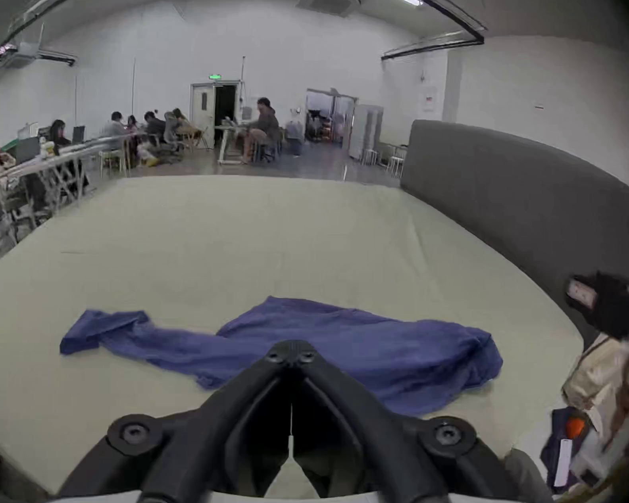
The spot at x=149, y=229 appears at a camera distance of 57.0 centimetres.
In this photo, of the spot at x=191, y=406 and the spot at x=332, y=201, the more distant one is the spot at x=332, y=201.
The distance from the camera to the spot at x=385, y=135 exceeds that to the spot at x=198, y=125 by 176.8 centimetres.
The spot at x=432, y=314 lies at roughly 45.1 centimetres from the camera.
